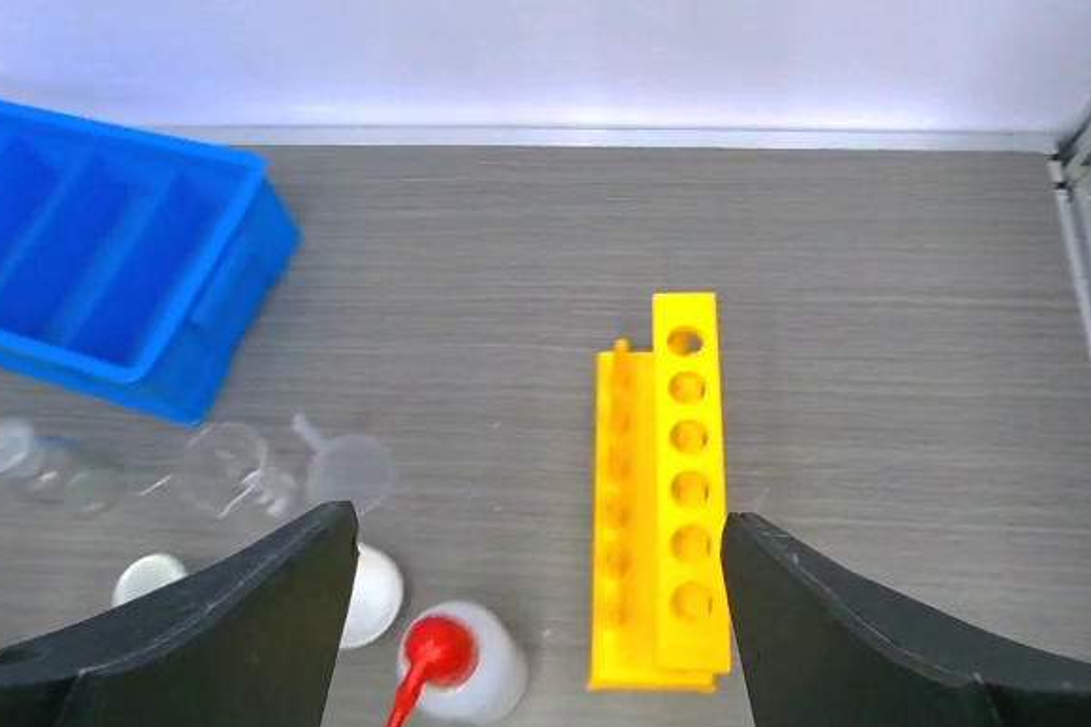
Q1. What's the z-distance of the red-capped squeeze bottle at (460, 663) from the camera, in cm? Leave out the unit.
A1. 34.5

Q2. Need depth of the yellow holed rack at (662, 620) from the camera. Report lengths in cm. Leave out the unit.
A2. 38.6

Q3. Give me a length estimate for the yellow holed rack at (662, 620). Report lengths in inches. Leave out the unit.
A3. 9.5

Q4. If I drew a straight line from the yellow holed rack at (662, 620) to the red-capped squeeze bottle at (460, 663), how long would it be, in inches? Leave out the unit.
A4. 4.3

